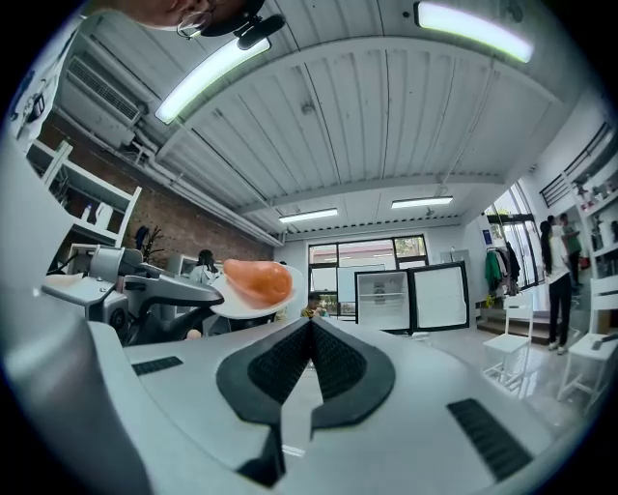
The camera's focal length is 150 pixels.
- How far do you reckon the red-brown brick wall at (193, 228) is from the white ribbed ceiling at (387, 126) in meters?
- Approx. 3.34 metres
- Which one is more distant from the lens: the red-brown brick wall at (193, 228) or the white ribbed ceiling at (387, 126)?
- The red-brown brick wall
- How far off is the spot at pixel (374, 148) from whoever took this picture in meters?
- Approx. 1.69 metres
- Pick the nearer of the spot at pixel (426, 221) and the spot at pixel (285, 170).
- The spot at pixel (285, 170)
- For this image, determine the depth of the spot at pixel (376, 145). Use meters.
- Approx. 1.65 metres
